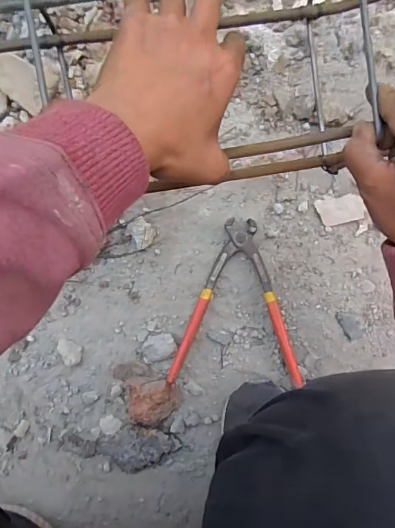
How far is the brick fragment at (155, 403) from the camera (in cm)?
50.8
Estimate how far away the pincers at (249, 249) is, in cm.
50.7
